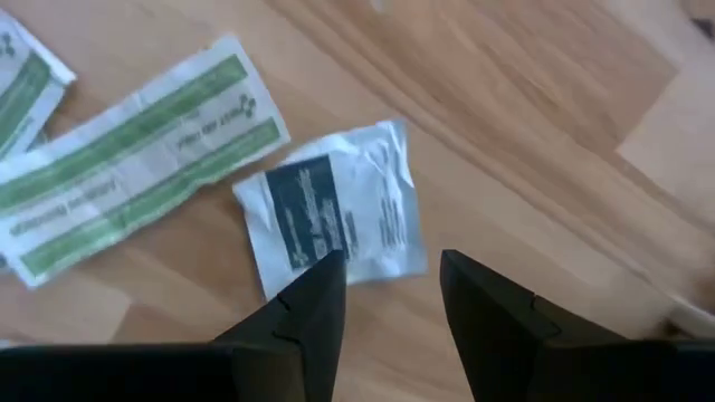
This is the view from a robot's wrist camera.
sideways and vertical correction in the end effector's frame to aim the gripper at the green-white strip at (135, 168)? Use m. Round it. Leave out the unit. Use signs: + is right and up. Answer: -0.08, 0.03
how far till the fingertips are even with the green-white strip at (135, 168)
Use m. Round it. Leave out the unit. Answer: 0.01
